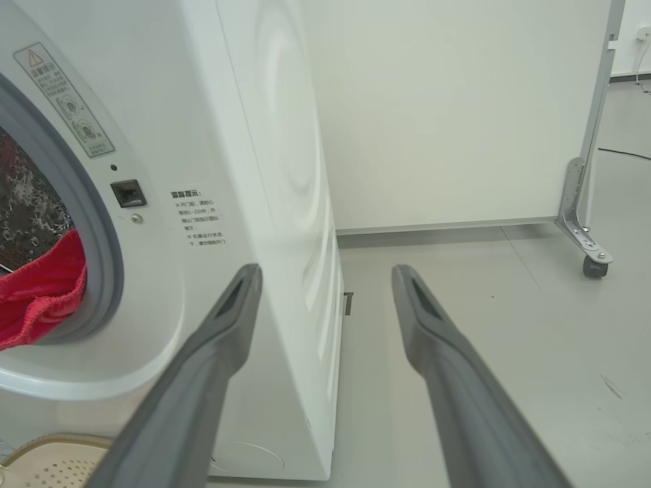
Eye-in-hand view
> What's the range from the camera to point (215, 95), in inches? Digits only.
8.4
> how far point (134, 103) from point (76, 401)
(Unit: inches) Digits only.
15.5
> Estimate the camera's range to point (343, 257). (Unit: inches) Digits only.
40.8
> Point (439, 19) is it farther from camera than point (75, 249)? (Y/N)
Y.
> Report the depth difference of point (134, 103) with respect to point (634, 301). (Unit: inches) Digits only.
-19.9
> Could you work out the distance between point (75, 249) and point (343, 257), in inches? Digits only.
31.1
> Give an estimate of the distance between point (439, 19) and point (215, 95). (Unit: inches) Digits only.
27.3
